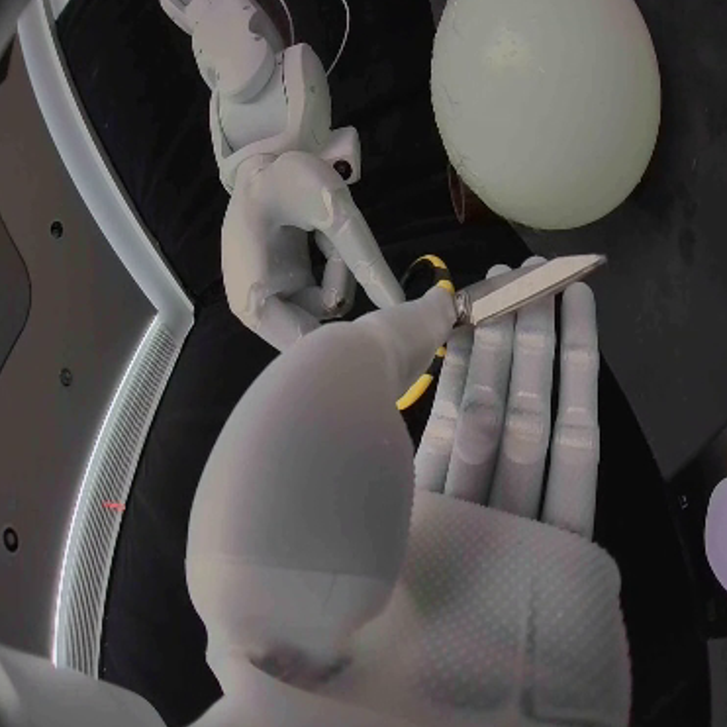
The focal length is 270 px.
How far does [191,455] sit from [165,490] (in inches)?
7.51

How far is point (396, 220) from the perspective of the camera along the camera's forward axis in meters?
1.118

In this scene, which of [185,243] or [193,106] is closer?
[193,106]

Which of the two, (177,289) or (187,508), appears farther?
(177,289)

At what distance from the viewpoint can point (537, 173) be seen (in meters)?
0.112

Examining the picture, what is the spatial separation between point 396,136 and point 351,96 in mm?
229

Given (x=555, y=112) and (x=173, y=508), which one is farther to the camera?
(x=173, y=508)

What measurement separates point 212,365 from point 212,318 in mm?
363

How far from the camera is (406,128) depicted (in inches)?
36.79

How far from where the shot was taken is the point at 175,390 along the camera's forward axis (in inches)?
49.37

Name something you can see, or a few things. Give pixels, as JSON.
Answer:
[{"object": "blades", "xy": [539, 281]}]

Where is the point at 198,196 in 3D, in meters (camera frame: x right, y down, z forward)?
(-0.845, -0.667, 1.115)

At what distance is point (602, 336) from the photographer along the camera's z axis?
223 millimetres

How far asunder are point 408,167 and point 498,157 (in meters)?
1.102

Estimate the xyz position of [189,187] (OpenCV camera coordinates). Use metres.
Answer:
(-0.887, -0.698, 1.074)

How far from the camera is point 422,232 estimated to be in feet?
3.347

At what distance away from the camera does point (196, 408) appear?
42.74 inches

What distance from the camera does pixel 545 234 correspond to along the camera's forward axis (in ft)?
0.994
